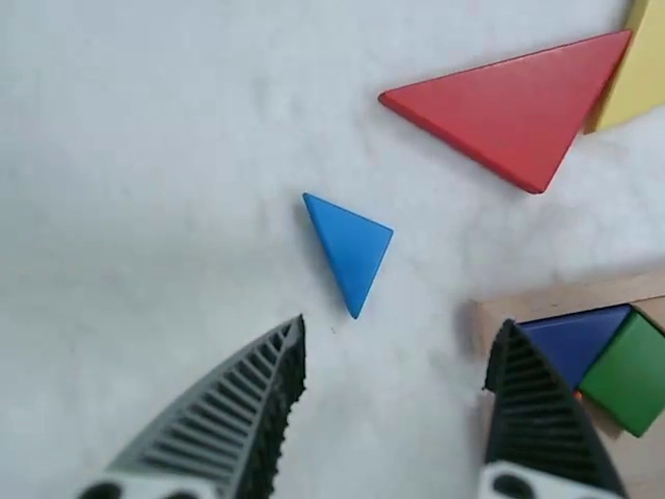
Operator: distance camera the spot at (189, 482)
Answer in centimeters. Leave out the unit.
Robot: 7.7
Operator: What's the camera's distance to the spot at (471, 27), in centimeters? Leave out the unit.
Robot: 17.4
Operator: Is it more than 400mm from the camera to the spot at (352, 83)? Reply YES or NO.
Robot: NO.
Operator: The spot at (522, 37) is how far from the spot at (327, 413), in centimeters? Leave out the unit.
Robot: 15.7
